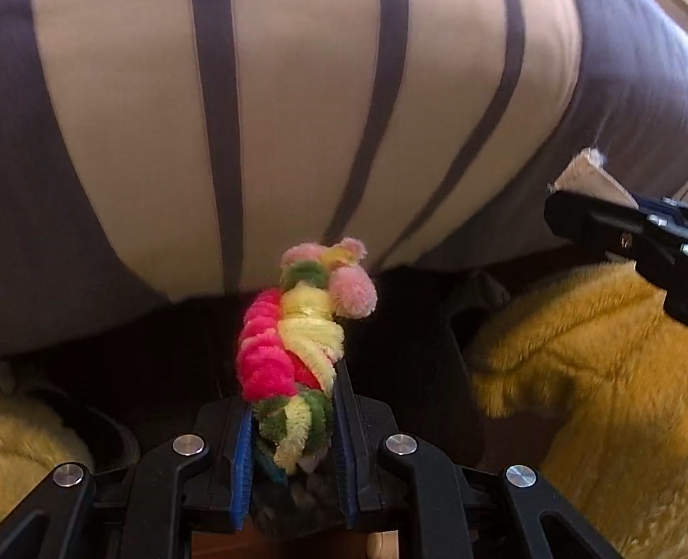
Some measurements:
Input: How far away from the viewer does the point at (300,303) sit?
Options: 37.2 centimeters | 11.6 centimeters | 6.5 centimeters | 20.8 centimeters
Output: 11.6 centimeters
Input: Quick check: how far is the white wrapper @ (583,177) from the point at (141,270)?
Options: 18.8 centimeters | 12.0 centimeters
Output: 18.8 centimeters
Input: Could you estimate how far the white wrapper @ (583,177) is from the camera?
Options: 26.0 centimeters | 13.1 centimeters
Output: 13.1 centimeters
